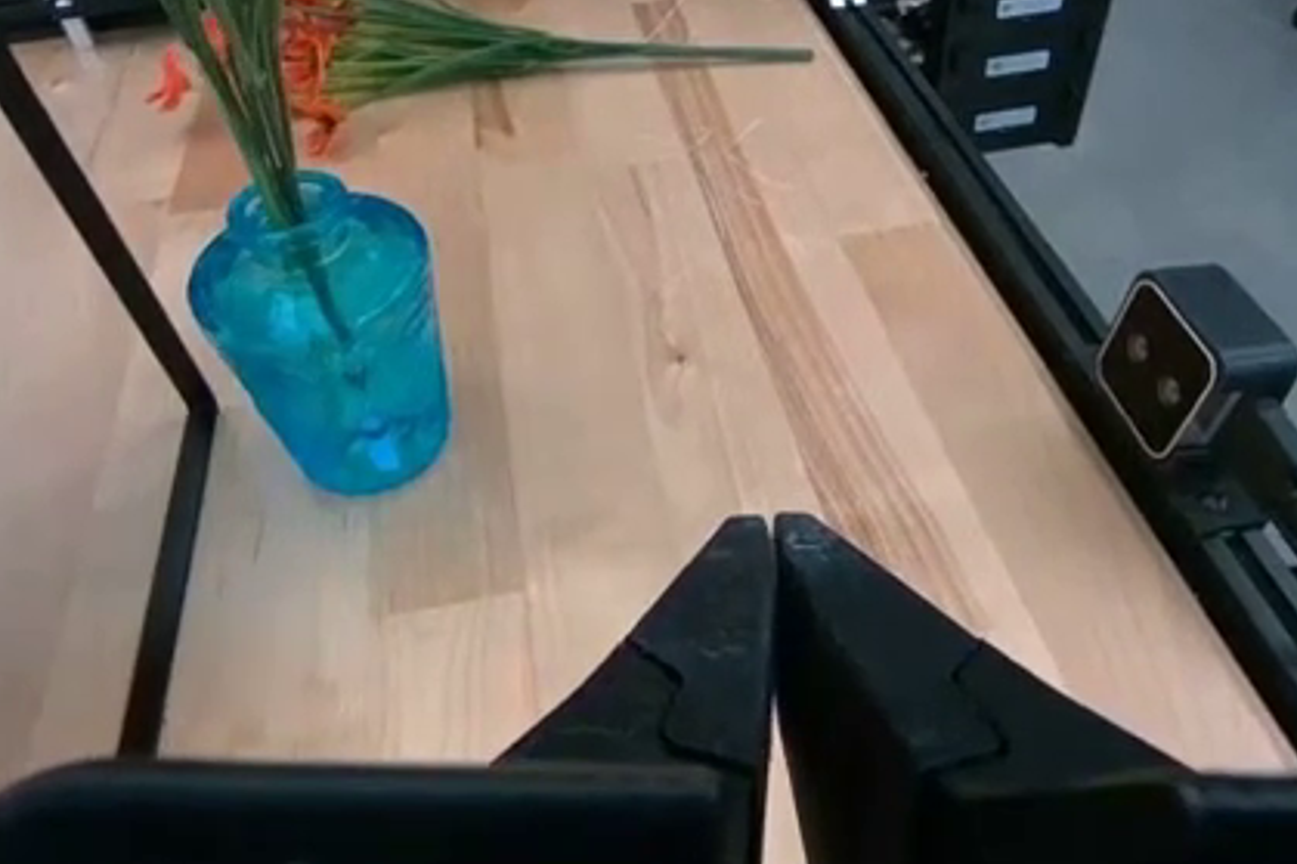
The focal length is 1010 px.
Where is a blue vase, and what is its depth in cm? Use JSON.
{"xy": [338, 376], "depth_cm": 29.4}
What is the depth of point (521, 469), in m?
0.340
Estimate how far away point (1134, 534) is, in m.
0.308
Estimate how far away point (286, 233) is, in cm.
28.0
